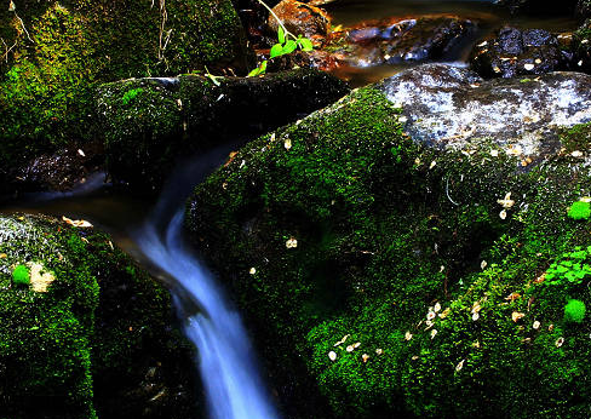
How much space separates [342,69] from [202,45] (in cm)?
111

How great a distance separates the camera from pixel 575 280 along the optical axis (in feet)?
10.3

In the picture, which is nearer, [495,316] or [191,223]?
[495,316]

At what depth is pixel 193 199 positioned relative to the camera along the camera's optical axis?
4577 millimetres

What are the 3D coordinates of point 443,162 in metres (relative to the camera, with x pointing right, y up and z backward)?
(0.68, 0.21, -3.77)

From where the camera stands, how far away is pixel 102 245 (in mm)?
4038

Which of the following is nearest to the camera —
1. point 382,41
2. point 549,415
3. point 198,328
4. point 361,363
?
point 549,415

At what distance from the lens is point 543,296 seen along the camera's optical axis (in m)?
3.17

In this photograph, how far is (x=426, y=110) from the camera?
4.01 m

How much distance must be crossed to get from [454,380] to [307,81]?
2528 millimetres

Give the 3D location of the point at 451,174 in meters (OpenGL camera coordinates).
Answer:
(0.70, 0.16, -3.73)

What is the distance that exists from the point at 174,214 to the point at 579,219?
2.38 meters

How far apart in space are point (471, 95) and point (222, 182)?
4.44ft

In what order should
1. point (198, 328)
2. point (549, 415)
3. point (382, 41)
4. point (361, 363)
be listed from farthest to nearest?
point (382, 41), point (198, 328), point (361, 363), point (549, 415)

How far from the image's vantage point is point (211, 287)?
4392 mm

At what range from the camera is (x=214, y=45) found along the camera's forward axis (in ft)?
20.5

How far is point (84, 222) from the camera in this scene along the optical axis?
4.54m

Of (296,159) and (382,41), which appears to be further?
(382,41)

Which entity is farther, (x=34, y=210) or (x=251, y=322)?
(x=34, y=210)

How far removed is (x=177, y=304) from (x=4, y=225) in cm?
90

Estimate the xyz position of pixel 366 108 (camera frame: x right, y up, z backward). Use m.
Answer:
(0.35, 0.49, -4.08)

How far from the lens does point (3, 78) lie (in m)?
5.52

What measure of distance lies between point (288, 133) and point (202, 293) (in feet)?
3.08
